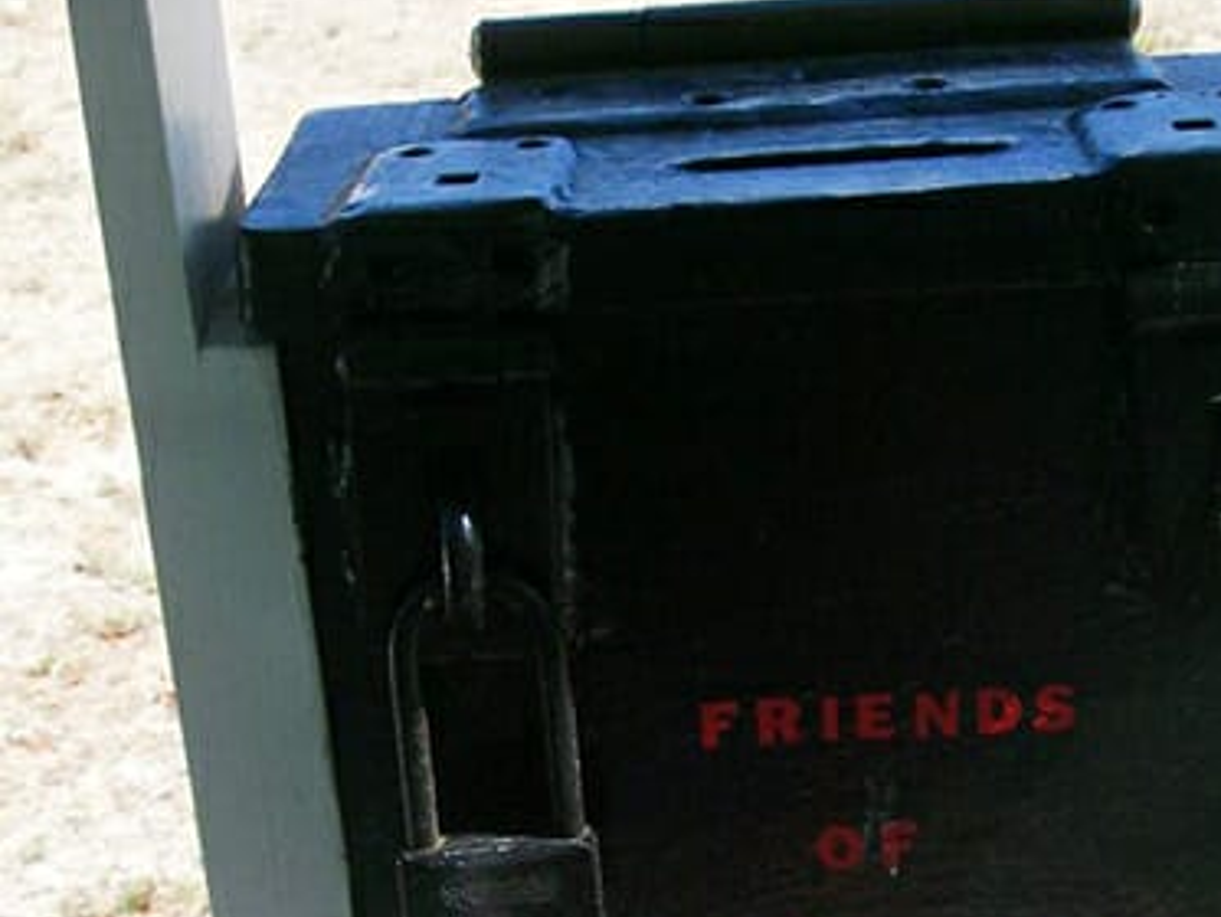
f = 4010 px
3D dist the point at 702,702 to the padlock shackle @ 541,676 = 3.9 centimeters
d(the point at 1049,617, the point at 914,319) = 7.4 centimeters
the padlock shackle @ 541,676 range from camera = 84.7 centimeters
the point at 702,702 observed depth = 86.7 centimeters
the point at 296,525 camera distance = 85.9 centimeters
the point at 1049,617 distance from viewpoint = 86.3 centimeters
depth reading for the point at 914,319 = 83.2 centimeters
